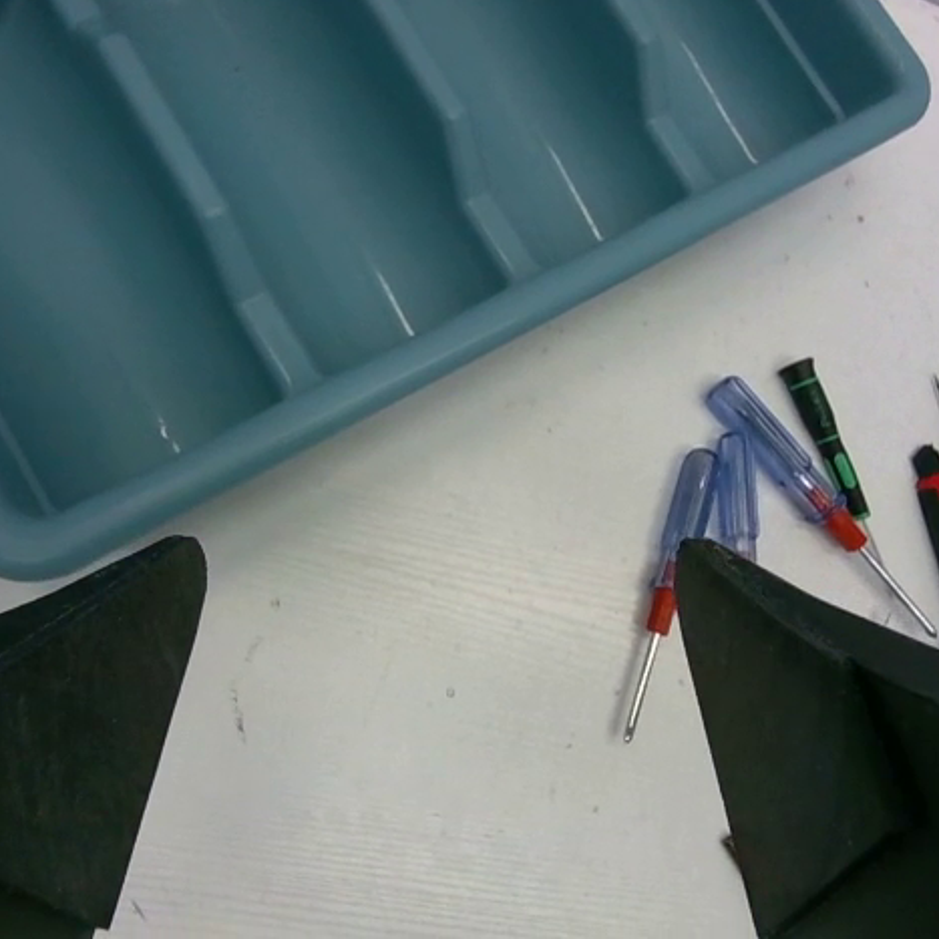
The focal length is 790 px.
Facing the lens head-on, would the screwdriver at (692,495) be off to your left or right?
Left.
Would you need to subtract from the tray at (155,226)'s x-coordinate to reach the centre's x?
No.
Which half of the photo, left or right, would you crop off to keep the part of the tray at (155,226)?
Right.
